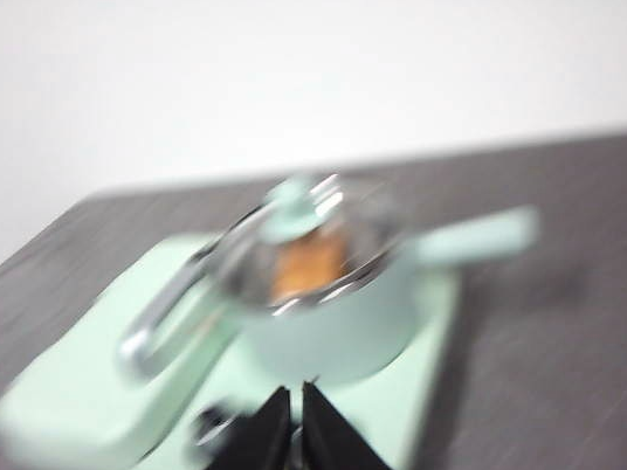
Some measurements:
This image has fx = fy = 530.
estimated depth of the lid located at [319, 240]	40.7cm
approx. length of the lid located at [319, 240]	14.9cm
